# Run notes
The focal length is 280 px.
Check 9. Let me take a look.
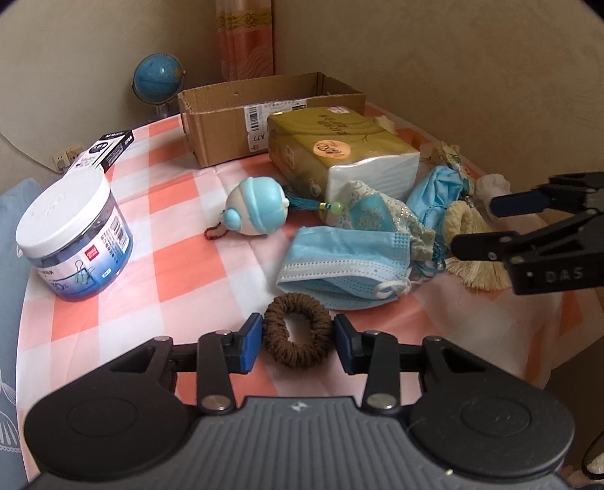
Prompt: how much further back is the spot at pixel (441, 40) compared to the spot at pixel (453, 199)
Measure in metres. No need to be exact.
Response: 0.06 m

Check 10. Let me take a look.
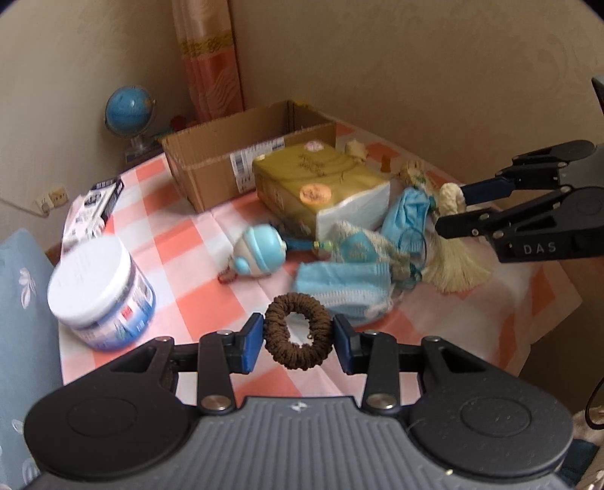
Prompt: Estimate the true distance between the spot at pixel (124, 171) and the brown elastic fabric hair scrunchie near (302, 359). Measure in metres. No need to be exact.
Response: 1.34 m

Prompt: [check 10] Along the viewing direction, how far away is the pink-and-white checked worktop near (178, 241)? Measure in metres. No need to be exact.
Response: 0.32 m

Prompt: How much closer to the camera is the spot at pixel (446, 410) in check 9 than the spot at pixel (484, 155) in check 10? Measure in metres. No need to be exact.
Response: 0.27 m

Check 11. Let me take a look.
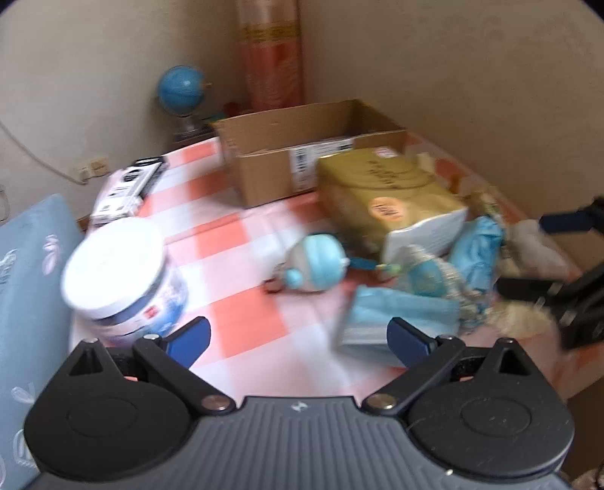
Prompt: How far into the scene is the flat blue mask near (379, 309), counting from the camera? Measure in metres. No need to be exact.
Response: 0.20 m

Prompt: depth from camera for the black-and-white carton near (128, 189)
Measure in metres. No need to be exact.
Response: 0.35 m

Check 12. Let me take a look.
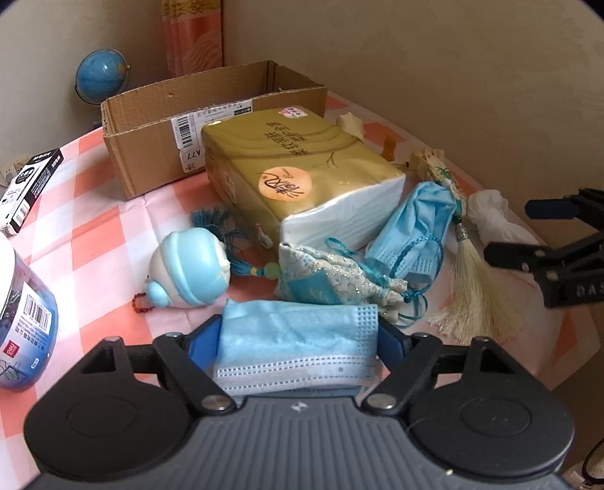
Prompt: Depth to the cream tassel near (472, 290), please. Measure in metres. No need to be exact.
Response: 0.17 m

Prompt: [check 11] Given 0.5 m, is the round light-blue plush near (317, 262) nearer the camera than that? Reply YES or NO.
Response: YES

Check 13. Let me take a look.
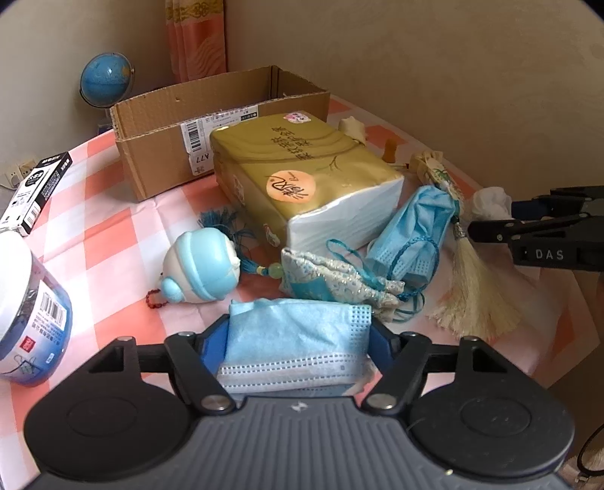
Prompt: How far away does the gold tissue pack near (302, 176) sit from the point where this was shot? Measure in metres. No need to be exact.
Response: 0.17 m

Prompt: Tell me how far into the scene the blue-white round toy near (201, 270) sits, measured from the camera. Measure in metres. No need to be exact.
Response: 0.15 m

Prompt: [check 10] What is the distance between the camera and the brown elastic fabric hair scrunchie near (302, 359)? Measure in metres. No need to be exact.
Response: 0.13 m

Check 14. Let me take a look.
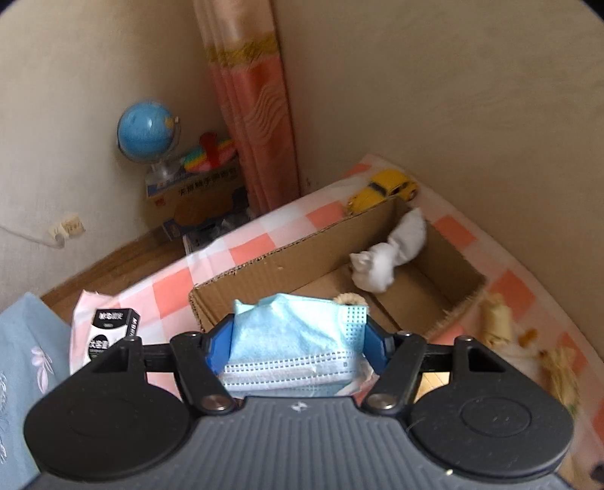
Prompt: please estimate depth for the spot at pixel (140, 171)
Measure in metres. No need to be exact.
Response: 0.94 m

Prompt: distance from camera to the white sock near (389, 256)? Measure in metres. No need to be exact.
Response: 0.26 m

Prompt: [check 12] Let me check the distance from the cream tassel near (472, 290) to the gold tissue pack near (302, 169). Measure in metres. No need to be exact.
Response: 0.14 m

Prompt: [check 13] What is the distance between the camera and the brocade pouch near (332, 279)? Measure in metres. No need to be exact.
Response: 0.14 m

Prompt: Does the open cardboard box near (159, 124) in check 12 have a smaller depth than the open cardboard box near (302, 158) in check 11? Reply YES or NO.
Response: YES

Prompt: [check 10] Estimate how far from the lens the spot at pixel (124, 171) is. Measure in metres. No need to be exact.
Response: 1.10 m

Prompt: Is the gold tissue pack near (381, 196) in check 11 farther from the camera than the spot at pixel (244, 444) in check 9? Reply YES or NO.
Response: YES

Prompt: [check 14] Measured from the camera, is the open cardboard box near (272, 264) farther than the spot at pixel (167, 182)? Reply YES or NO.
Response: NO

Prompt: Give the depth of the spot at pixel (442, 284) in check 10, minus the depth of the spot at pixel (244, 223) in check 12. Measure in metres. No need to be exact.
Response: 0.06 m

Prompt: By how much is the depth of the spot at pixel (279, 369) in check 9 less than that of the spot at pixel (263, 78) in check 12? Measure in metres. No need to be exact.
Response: 0.18 m

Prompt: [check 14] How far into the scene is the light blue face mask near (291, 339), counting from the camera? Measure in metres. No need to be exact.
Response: 0.12 m

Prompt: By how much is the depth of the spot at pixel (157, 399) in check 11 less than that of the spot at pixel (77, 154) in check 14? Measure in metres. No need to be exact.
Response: 0.70 m

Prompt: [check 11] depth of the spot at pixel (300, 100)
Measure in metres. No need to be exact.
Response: 0.87 m

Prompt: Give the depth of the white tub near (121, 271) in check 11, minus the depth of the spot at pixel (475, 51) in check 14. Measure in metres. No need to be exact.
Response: -0.03 m

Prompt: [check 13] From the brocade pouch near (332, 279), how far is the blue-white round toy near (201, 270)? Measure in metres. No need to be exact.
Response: 0.07 m

